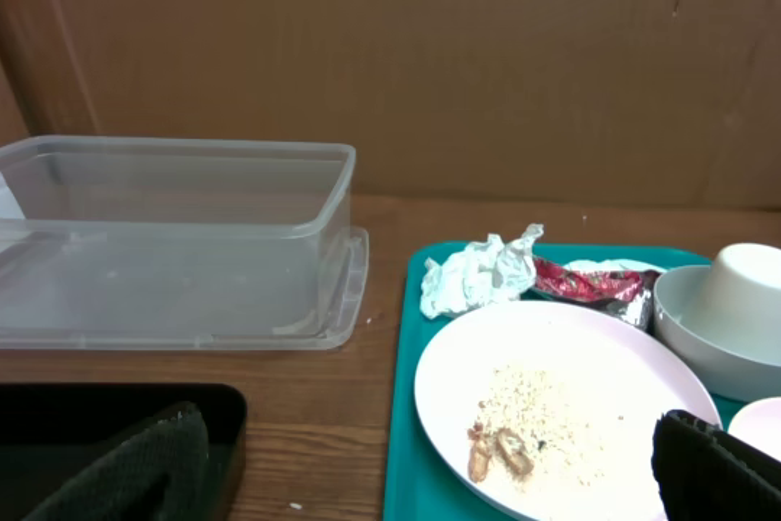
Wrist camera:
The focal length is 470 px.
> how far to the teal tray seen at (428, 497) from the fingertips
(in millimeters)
About 186 mm.
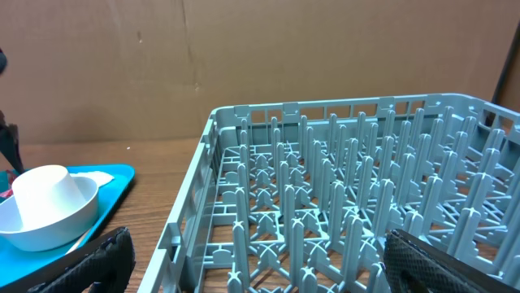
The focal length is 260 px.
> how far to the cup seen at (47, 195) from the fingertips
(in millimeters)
About 349 mm.
